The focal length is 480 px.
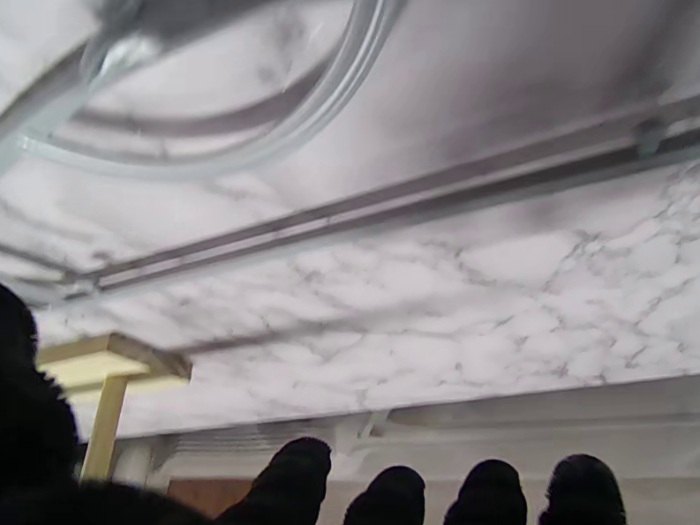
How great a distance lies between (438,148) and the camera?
16.9 cm

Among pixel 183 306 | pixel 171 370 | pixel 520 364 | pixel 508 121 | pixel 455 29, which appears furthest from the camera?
pixel 520 364

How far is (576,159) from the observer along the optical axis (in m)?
0.175

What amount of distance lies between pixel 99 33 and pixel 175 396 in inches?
15.23

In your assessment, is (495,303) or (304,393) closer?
(495,303)

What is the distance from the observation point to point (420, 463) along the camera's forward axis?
1.664 feet

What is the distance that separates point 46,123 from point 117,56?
41 mm

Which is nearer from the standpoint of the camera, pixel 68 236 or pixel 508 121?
pixel 508 121

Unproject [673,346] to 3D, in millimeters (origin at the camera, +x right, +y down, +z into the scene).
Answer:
(236, 61, 350)

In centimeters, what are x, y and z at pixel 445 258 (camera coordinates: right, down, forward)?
(4.6, -0.1, 23.4)

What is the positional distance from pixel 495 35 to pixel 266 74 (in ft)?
0.212

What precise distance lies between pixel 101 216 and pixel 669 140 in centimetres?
21.6

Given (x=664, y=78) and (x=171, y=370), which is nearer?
(x=664, y=78)

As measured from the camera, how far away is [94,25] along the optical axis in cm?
12.6

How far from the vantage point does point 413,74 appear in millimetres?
142

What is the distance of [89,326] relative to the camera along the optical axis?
297 millimetres

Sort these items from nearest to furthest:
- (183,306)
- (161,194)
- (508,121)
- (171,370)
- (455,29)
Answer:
(455,29)
(508,121)
(161,194)
(183,306)
(171,370)

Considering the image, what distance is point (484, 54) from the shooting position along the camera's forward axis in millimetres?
136

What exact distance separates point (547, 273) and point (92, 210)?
215mm

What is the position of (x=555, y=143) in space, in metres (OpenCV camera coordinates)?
(0.071, -0.041, 0.168)

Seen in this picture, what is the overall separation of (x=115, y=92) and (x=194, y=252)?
0.092m

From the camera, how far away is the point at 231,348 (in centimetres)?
33.7

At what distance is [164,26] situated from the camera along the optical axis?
0.414ft
